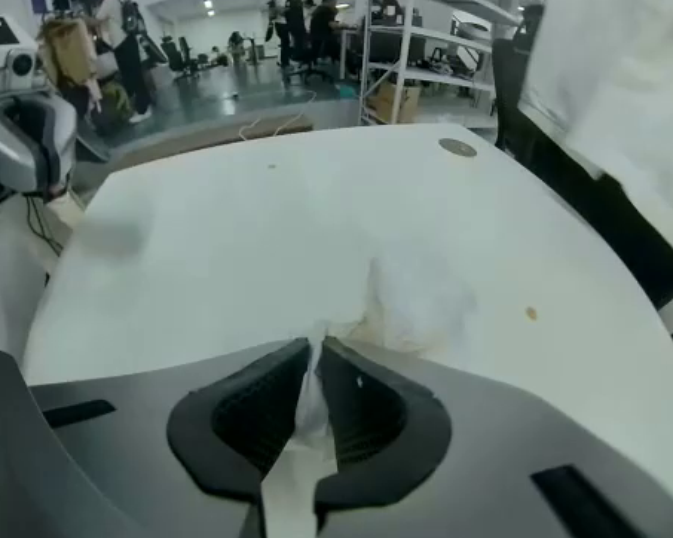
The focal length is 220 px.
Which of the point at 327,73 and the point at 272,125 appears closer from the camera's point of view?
the point at 272,125

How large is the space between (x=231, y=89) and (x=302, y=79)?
3.392ft

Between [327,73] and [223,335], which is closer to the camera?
[223,335]

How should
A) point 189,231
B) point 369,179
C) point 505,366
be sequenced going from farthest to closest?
point 369,179 → point 189,231 → point 505,366

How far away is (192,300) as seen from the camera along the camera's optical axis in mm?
131

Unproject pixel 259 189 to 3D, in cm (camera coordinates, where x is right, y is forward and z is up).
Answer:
(-7.4, 19.8, 7.5)

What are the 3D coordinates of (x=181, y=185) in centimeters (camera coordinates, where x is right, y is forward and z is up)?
(-16.8, 20.0, 8.7)

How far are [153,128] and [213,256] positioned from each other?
2693mm

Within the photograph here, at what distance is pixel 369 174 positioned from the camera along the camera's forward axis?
0.221 m

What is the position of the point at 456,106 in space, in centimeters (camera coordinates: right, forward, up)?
(168.0, 237.7, 209.9)

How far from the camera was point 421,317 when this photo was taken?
136 mm

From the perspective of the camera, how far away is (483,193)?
216mm

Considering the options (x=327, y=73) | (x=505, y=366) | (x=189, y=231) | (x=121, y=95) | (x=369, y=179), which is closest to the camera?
(x=505, y=366)

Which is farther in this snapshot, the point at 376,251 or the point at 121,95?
the point at 121,95

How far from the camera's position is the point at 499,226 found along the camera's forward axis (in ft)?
0.614

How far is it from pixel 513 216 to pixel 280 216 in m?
0.230

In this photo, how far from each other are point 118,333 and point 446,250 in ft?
0.793

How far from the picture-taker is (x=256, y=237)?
164 mm

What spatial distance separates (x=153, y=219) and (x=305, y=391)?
0.648 feet

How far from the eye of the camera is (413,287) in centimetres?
14.8

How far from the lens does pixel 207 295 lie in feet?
0.439

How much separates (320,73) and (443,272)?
358.0cm

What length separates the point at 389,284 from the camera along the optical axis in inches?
5.84
